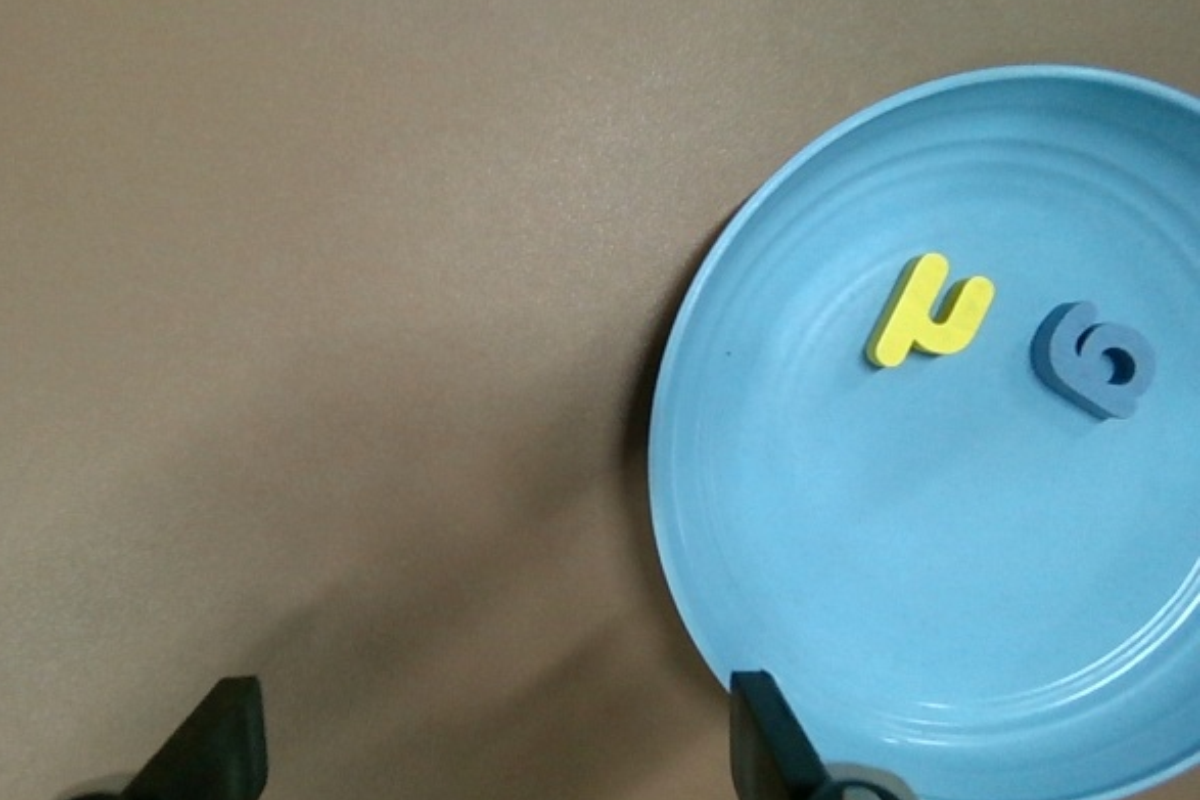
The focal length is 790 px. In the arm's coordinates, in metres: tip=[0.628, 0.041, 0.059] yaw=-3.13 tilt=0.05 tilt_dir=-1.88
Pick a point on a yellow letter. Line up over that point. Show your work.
Yellow letter: pixel (922, 303)
Going straight down, the gripper lands at: (506, 589)
Error right in the picture ≈ 0.113 m
Error up in the picture ≈ 0.081 m
Picture right, in the arm's axes = (cos(yaw), sin(yaw)) = (cos(-3.13), sin(-3.13)) = (-1.000, -0.012)
Picture up, in the arm's axes = (-sin(yaw), cos(yaw)) = (0.012, -1.000)
Move = error right * picture right + error up * picture up = 0.113 * (-1.000, -0.012) + 0.081 * (0.012, -1.000) = (-0.112, -0.082) m
New position = tip + move = (0.628, 0.041) + (-0.112, -0.082) = (0.516, -0.041) m
Distance to move = sqrt((-0.112)^2 + (-0.082)^2) = 0.139 m
Lined up before moving (within 0.02 m)? 0.139 >= 0.02, so no
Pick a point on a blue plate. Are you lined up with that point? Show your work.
Blue plate: pixel (873, 557)
Going straight down, the gripper lands at: (506, 589)
Error right in the picture ≈ 0.104 m
Error up in the picture ≈ 0.009 m
Picture right, in the arm's axes = (cos(yaw), sin(yaw)) = (cos(-3.13), sin(-3.13)) = (-1.000, -0.012)
Picture up, in the arm's axes = (-sin(yaw), cos(yaw)) = (0.012, -1.000)
Move = error right * picture right + error up * picture up = 0.104 * (-1.000, -0.012) + 0.009 * (0.012, -1.000) = (-0.104, -0.010) m
New position = tip + move = (0.628, 0.041) + (-0.104, -0.010) = (0.524, 0.031) m
Distance to move = sqrt((-0.104)^2 + (-0.010)^2) = 0.104 m
Lined up (within 0.02 m)? 0.104 >= 0.02, so no
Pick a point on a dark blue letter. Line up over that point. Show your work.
Dark blue letter: pixel (1096, 359)
Going straight down, the gripper lands at: (506, 589)
Error right in the picture ≈ 0.164 m
Error up in the picture ≈ 0.065 m
Picture right, in the arm's axes = (cos(yaw), sin(yaw)) = (cos(-3.13), sin(-3.13)) = (-1.000, -0.012)
Picture up, in the arm's axes = (-sin(yaw), cos(yaw)) = (0.012, -1.000)
Move = error right * picture right + error up * picture up = 0.164 * (-1.000, -0.012) + 0.065 * (0.012, -1.000) = (-0.163, -0.067) m
New position = tip + move = (0.628, 0.041) + (-0.163, -0.067) = (0.465, -0.026) m
Distance to move = sqrt((-0.163)^2 + (-0.067)^2) = 0.176 m
Lined up before moving (within 0.02 m)? 0.176 >= 0.02, so no
